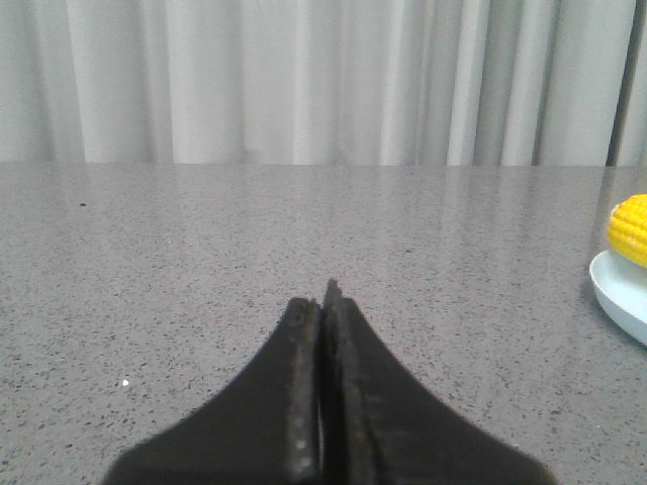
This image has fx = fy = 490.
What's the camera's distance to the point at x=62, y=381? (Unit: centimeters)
25.8 cm.
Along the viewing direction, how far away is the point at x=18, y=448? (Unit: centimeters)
Somewhere near 21.5 cm.
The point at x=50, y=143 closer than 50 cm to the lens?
no
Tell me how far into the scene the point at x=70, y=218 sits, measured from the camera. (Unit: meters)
Maybe 0.501 m.
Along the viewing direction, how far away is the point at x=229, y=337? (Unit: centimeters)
Close to 29.7 cm.
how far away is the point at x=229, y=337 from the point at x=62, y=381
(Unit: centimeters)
Estimated: 8.9 cm.
